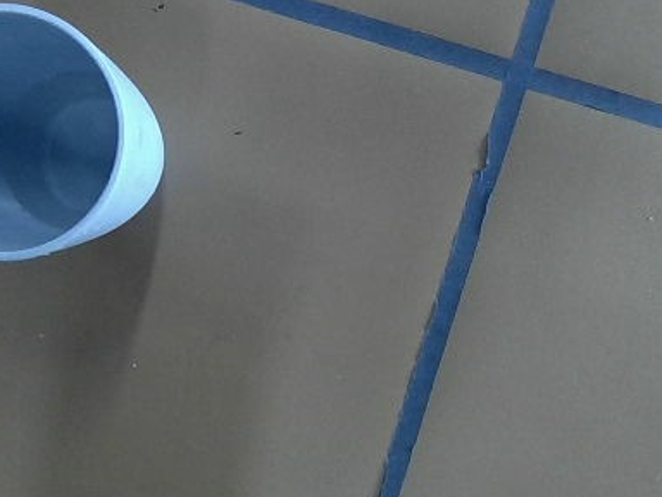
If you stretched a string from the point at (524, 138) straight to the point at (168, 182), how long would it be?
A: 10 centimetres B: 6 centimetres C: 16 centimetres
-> C
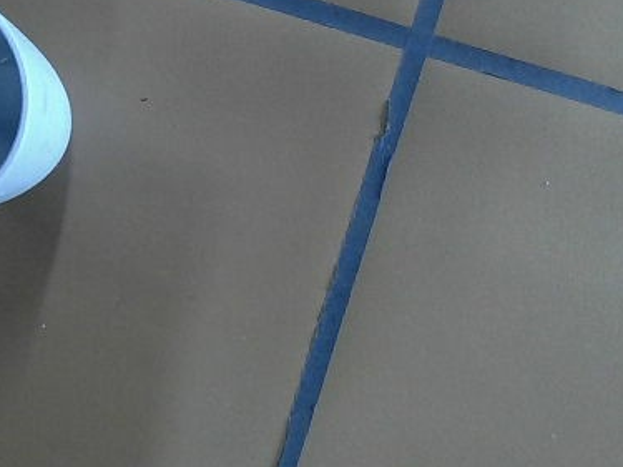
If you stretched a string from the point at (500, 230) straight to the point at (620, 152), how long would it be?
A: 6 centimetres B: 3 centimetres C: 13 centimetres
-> A
